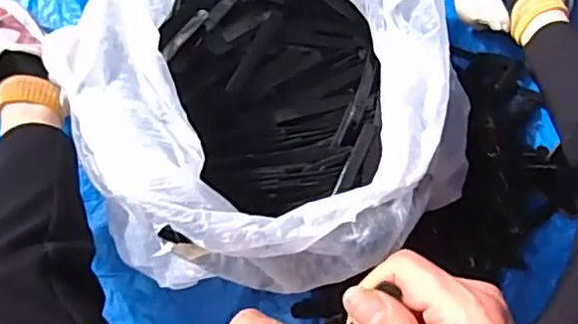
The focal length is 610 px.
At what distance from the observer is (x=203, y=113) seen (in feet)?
1.646

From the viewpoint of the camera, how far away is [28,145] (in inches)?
27.51

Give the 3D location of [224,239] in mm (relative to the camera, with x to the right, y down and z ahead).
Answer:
(-41, 50, 419)

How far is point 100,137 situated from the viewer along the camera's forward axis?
441 millimetres

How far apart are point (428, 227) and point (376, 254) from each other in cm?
20.4

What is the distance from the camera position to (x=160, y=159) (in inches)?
16.73

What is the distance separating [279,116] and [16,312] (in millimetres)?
246

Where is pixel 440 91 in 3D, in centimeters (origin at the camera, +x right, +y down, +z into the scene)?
(11.7, -5.4, 45.7)

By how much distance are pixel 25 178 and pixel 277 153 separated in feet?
0.956

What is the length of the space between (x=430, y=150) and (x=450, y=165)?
0.155 m

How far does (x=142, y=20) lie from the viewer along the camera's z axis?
1.503 ft

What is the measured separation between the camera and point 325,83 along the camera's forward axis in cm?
53.0

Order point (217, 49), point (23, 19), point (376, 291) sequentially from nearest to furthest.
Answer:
point (376, 291)
point (217, 49)
point (23, 19)

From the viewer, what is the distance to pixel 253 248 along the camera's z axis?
43.0 cm

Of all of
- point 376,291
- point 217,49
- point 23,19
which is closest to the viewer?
point 376,291

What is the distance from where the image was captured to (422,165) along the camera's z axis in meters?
0.472

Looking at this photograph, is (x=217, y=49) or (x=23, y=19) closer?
(x=217, y=49)

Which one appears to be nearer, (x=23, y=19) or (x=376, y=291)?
(x=376, y=291)

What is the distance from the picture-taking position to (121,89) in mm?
458

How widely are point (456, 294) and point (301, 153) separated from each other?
27.5 cm

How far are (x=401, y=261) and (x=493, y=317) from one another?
4.5 centimetres

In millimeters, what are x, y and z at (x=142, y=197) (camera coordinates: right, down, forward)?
(-93, 22, 414)
